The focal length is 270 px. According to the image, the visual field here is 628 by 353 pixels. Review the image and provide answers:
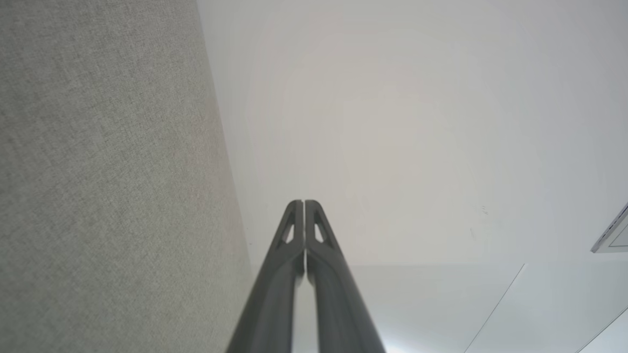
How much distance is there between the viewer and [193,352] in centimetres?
29.3

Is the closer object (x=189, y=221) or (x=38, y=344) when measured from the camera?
(x=38, y=344)

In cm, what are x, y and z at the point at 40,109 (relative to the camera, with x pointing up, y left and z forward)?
(3.4, 13.9, 12.4)

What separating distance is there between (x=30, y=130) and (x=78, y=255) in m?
0.075

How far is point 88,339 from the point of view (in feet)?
0.522

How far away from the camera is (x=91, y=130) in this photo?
0.155 m

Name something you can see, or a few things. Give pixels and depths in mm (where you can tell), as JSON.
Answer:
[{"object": "wall", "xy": [395, 112]}, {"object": "table", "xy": [71, 165], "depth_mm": 144}]

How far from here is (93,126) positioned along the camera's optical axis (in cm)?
15.7

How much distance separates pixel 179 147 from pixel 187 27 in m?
0.142

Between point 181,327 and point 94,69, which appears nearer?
point 94,69

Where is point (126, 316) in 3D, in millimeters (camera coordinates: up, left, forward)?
(-102, 136, 189)

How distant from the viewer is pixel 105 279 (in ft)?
0.554

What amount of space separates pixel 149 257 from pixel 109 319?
0.163 feet

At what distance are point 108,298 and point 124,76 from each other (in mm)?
153

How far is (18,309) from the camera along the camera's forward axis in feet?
0.391

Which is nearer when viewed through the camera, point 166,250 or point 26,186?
point 26,186

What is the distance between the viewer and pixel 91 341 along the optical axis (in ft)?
0.529

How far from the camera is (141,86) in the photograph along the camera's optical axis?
0.651 feet
